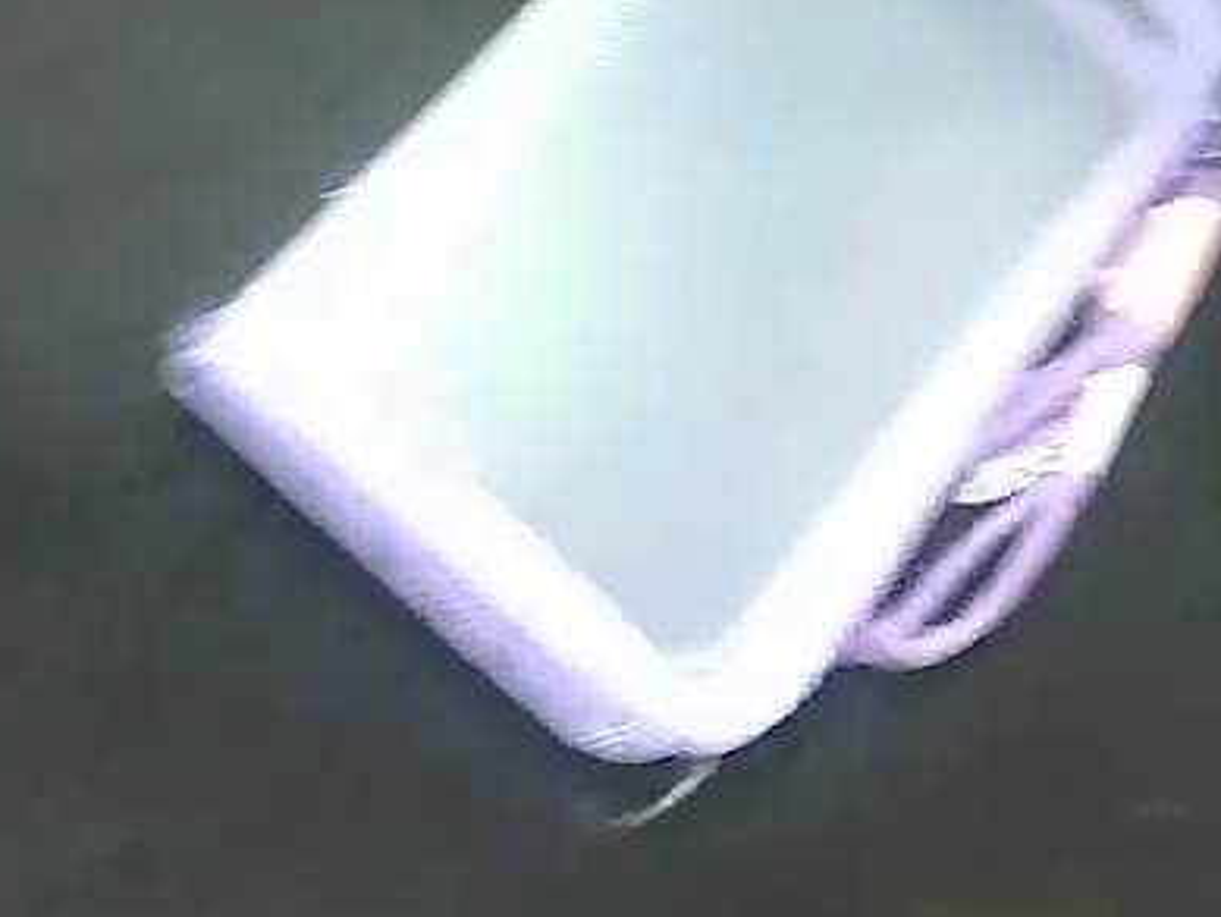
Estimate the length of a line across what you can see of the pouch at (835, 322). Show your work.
True span ≈ 15.0 cm
Endpoints: (527, 6), (1057, 550)
Apparent span = √((1057 − 527)² + (550 − 6)²) = 759 px
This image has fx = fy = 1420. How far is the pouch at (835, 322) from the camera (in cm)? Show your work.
Distance from the camera = focal length × true span / apparent span = 1420 × 15.0 / 759 = 28.1 cm
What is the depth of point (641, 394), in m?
0.27
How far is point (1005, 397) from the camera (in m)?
0.29
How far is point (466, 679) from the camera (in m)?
0.26
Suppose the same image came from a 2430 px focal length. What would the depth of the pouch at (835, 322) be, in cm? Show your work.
Distance from the camera = focal length × true span / apparent span = 2430 × 15.0 / 759 = 48.0 cm
